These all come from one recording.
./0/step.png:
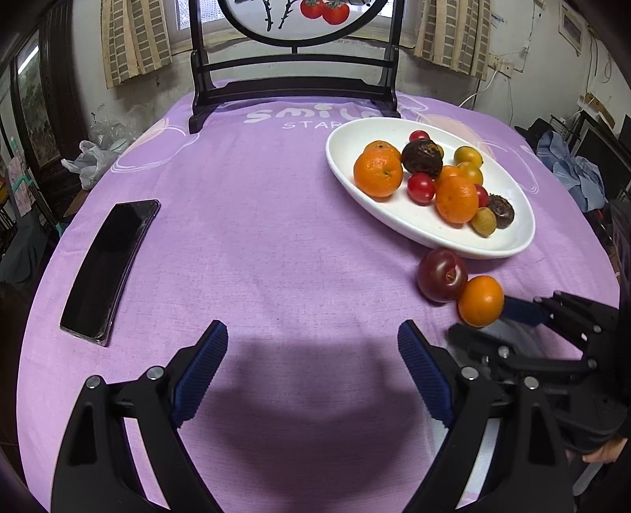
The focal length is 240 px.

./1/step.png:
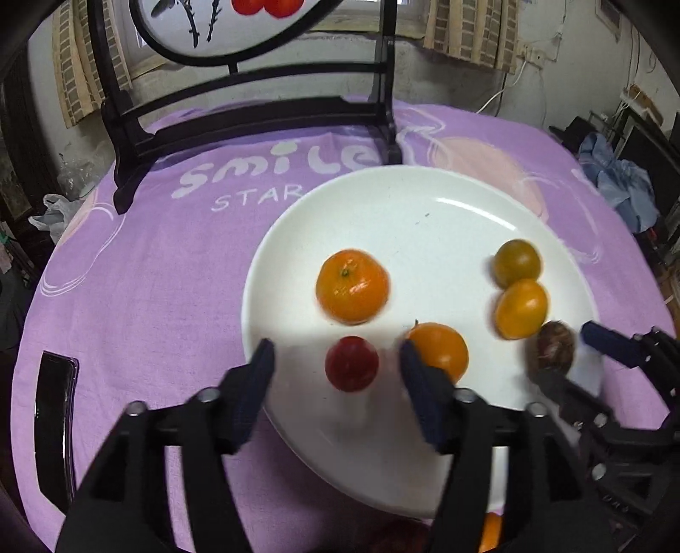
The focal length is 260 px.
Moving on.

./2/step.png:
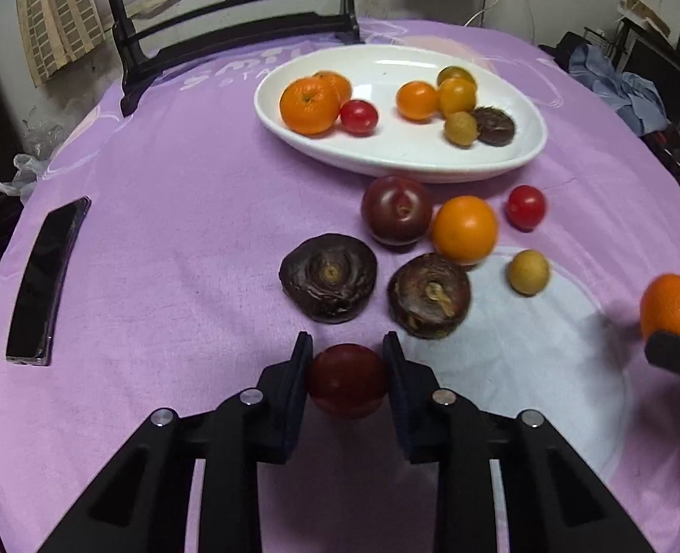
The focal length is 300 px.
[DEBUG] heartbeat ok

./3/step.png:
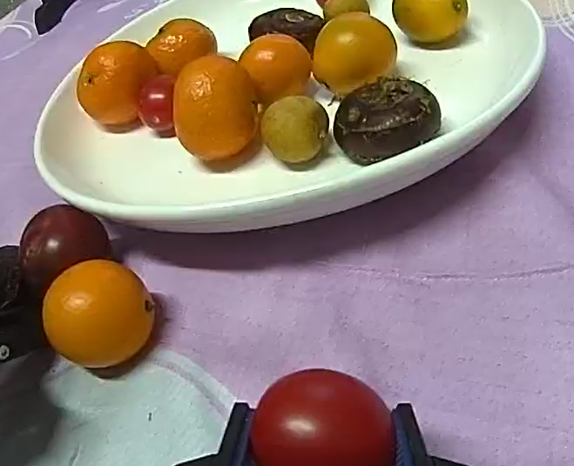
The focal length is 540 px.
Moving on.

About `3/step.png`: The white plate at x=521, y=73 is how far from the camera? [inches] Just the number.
7.6
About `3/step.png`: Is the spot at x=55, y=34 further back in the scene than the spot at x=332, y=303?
Yep
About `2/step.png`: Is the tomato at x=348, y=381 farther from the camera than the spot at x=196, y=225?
Nope
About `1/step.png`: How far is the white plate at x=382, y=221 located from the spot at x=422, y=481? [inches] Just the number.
7.3
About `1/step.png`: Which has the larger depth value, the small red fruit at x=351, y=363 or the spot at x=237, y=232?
spot at x=237, y=232
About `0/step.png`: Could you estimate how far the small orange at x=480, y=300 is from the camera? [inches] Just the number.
5.4
